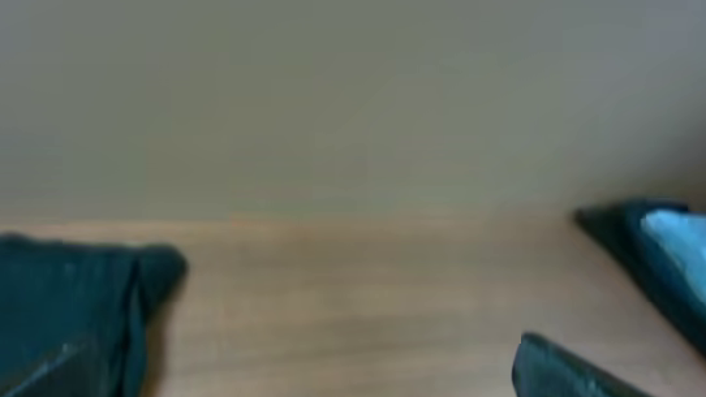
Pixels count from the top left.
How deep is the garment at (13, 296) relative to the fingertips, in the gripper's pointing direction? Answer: 264mm
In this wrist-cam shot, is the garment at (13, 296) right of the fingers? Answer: nope
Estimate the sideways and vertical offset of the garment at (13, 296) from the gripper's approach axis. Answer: left by 300mm, down by 195mm
